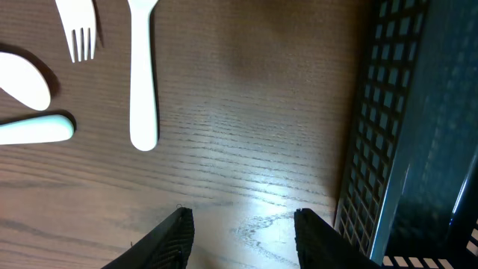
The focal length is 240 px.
Prompt: Suppose the white handle at (45, 129) got nudged directly toward the long handle at (143, 119). Would it move to the right or left in the image?
Response: right

Prompt: Along the camera's left-right direction, which way would the white handle at (45, 129) have to move to get closer to the long handle at (143, 119): left or right?
Response: right

